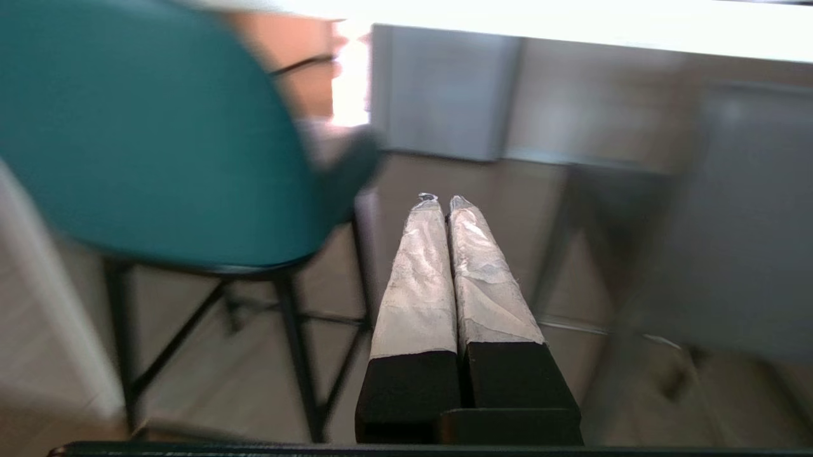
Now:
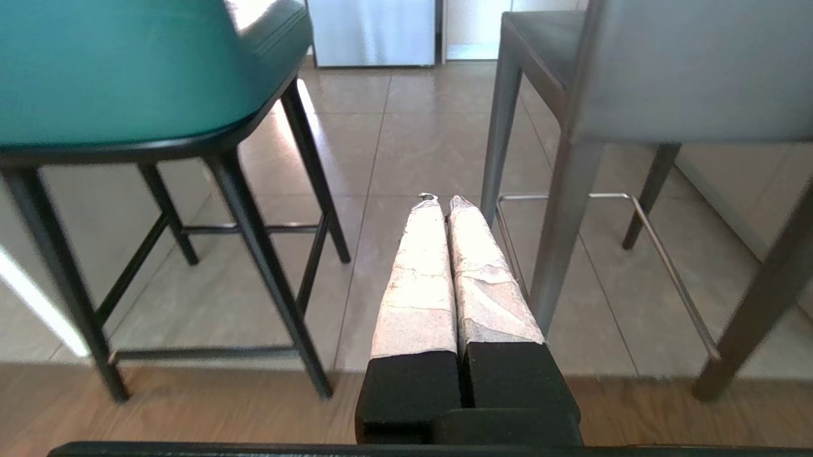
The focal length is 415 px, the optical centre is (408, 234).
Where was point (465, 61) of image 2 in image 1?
[523, 161]
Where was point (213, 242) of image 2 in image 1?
[254, 315]
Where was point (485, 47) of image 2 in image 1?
[542, 152]
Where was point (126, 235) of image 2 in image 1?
[181, 297]
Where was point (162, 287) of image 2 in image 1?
[201, 350]
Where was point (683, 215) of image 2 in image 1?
[737, 369]
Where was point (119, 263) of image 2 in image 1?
[169, 323]
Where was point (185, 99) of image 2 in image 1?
[264, 239]
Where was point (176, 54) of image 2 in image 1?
[266, 208]
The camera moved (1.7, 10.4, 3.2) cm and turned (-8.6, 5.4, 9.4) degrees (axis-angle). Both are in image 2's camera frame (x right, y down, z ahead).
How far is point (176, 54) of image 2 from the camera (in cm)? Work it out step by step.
Match in image 1: (266, 208)
Lens distortion: small
Without the rotation = (266, 208) rotated by (8.6, -5.4, -9.4) degrees = (210, 171)
Disparity in y = 171 - 54 = 117 px
Pixels from centre = 171 - 234 = -63 px
Depth = (focal length * move down - pixels from centre * move ahead) / disparity = (415 * 10.4 - (-63) * 3.2) / 117 = (4316 - (-201.6)) / 117 = 4517.6 / 117 = 38.6 cm
